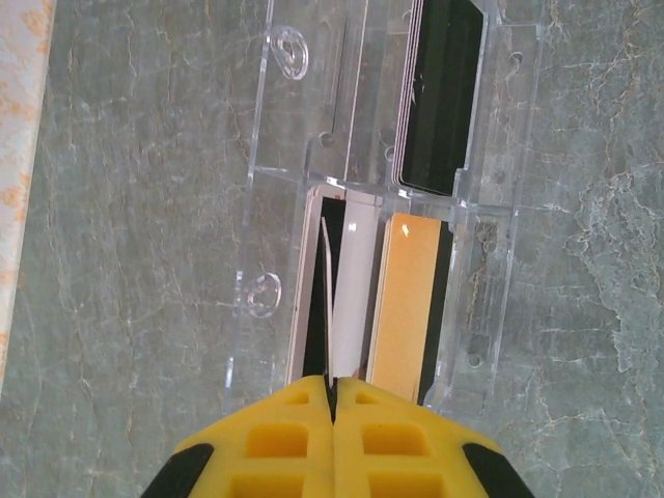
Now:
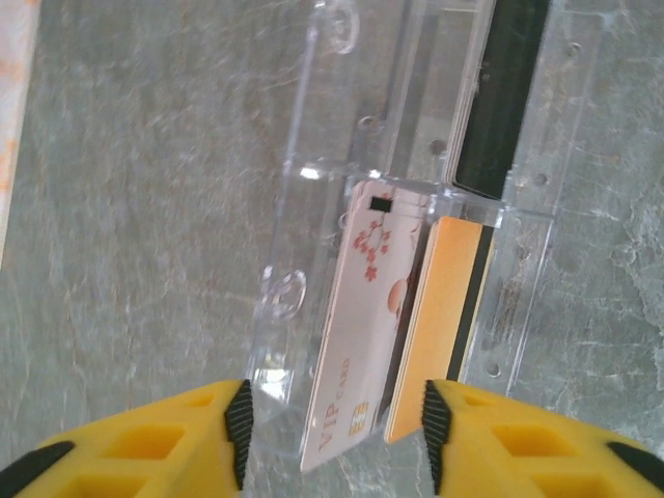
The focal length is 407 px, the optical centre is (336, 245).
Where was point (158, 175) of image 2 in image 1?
[153, 197]
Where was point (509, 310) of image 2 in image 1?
[476, 303]
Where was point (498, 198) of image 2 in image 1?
[449, 195]
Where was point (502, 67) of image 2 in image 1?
[435, 79]
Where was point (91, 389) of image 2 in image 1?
[98, 400]
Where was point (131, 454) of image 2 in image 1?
on the gripper
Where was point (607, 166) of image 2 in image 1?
[555, 163]
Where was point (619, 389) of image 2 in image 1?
[584, 373]
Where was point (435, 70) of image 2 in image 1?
[394, 86]
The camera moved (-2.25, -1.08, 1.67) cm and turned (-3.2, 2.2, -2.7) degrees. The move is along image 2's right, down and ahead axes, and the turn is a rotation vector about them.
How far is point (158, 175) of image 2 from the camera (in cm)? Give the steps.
In image 1: (153, 197)
Lens distortion: small
With the camera's turn undone = (153, 197) rotated by (3.2, -2.2, 2.7) degrees = (135, 163)
Disparity in x = 135 - 158 = -23 px
Pixels from centre = 135 - 336 = -201 px
Depth = (focal length * move right - pixels from centre * move ahead) / disparity = (407 * (-2.25) - (-201) * 1.67) / (-23) = (-915.75 - (-335.67)) / (-23) = -580.08 / (-23) = 25.2 cm
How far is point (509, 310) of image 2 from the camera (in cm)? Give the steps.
In image 1: (476, 303)
Lens distortion: small
With the camera's turn undone = (476, 303) rotated by (3.2, -2.2, 2.7) degrees = (456, 285)
Disparity in x = 456 - 509 = -53 px
Pixels from centre = 456 - 336 = 120 px
Depth = (focal length * move right - pixels from centre * move ahead) / disparity = (407 * (-2.25) - 120 * 1.67) / (-53) = (-915.75 - 200.4) / (-53) = -1116.15 / (-53) = 21.1 cm
